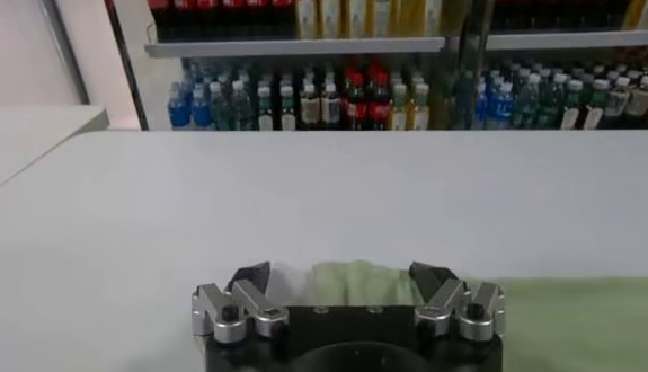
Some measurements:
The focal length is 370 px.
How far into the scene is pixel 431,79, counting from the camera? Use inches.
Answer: 47.0 in
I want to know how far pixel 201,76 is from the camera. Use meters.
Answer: 1.266 m
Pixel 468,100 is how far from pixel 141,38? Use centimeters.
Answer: 95.5 cm
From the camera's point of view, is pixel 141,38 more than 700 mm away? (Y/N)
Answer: Y
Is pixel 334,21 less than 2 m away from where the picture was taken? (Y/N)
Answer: Y
